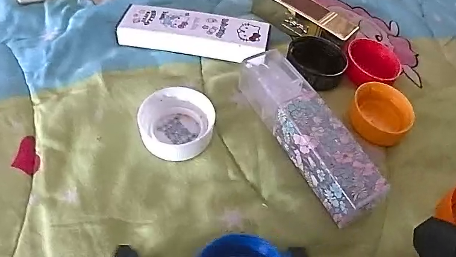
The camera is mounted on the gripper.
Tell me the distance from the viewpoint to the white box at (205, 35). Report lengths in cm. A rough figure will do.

17 cm

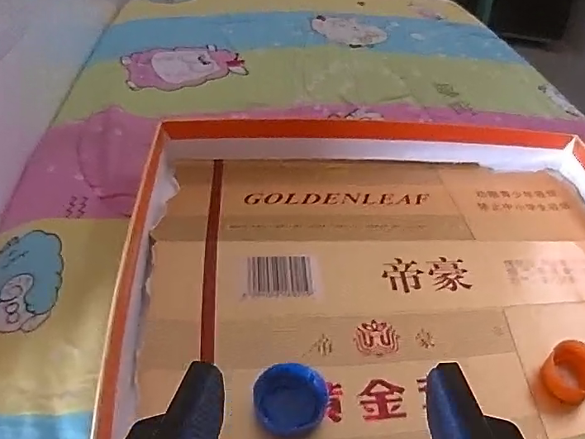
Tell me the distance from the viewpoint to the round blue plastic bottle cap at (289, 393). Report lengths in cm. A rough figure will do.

20 cm

